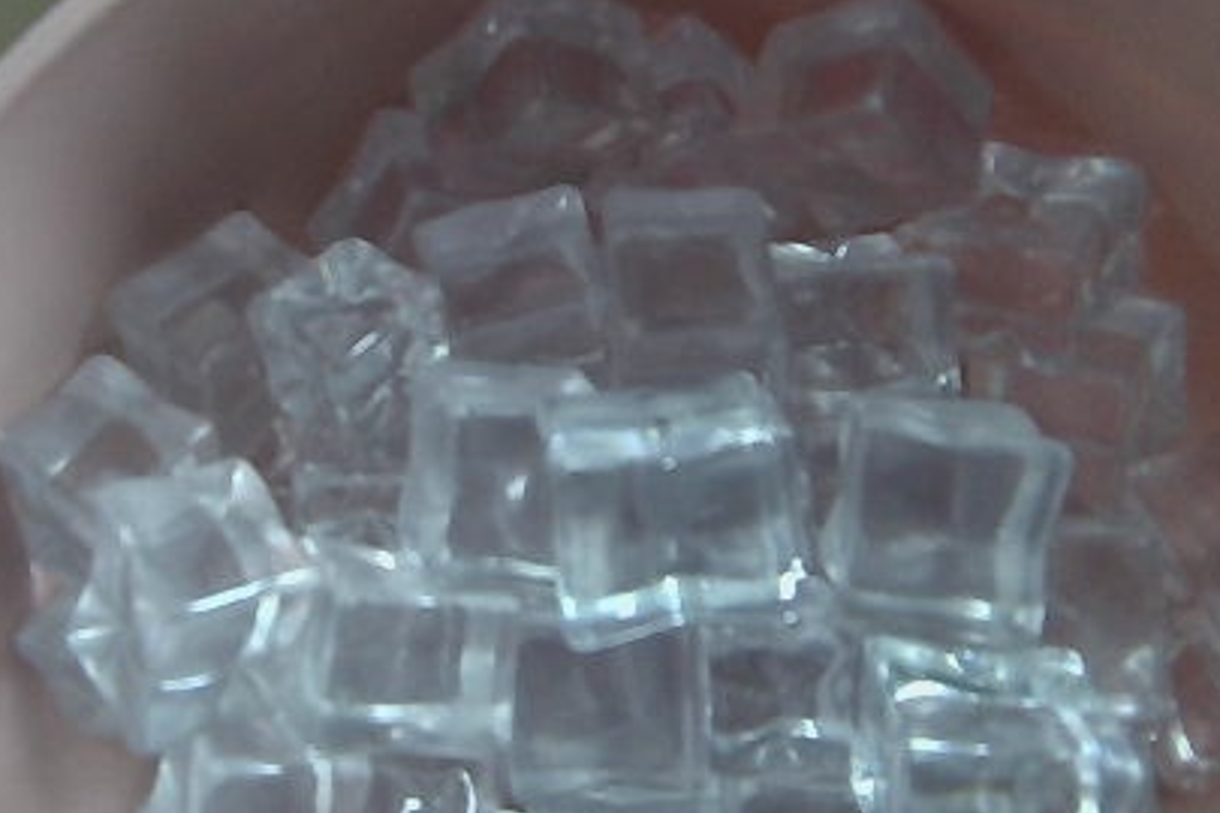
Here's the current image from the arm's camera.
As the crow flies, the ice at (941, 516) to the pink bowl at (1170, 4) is 6 centimeters.
